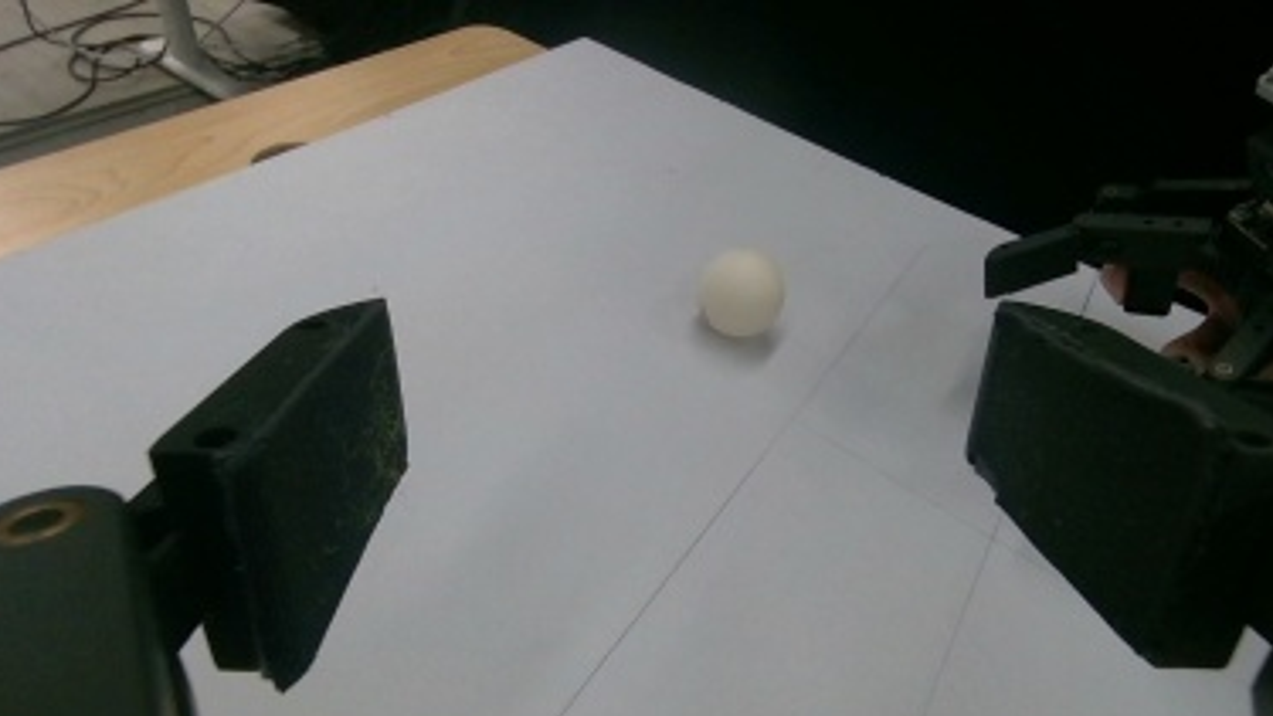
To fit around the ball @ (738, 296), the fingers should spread 3.9 centimeters.
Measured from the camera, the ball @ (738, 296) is 32.1 centimeters away.
